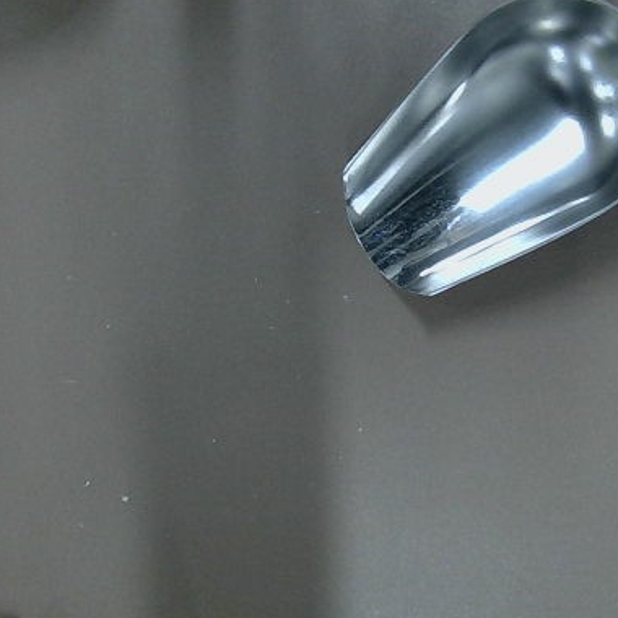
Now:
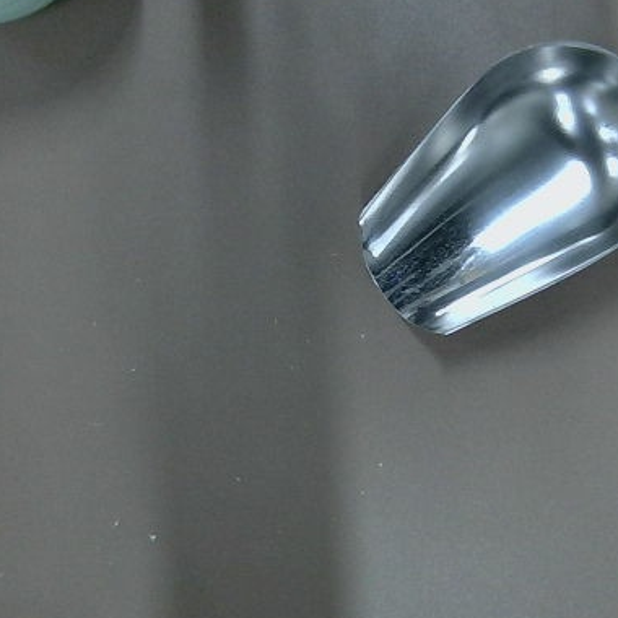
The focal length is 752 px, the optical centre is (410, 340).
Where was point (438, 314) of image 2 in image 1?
[422, 275]
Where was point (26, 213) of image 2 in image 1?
[0, 162]
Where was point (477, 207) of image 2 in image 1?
[465, 165]
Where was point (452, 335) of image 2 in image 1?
[437, 297]
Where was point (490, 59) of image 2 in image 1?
[484, 12]
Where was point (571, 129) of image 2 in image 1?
[566, 85]
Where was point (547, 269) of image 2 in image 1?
[536, 230]
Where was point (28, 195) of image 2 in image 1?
[2, 143]
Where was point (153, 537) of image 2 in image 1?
[126, 498]
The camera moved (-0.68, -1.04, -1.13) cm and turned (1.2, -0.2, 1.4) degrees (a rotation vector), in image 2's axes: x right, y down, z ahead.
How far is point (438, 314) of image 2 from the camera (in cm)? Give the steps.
In image 1: (422, 275)
Lens distortion: small
Corrected for the turn = (422, 275) rotated by (-1.2, 0.2, -1.4) degrees = (423, 291)
Parallax in y = 291 - 314 = -23 px
Pixels from centre = 291 - 340 = -49 px
Depth = (focal length * move down - pixels from centre * move ahead) / parallax = (752 * (-1.04) - (-49) * (-1.13)) / (-23) = (-782.08 - 55.37) / (-23) = -837.45 / (-23) = 36.4 cm
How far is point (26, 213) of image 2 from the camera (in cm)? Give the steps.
In image 1: (0, 162)
Lens distortion: small
Corrected for the turn = (0, 162) rotated by (-1.2, 0.2, -1.4) degrees = (1, 189)
Parallax in x = 1 - 26 = -25 px
Pixels from centre = 1 - 410 = -409 px
Depth = (focal length * move right - pixels from centre * move ahead) / parallax = (752 * (-0.68) - (-409) * (-1.13)) / (-25) = (-511.36 - 462.17) / (-25) = -973.53 / (-25) = 38.9 cm
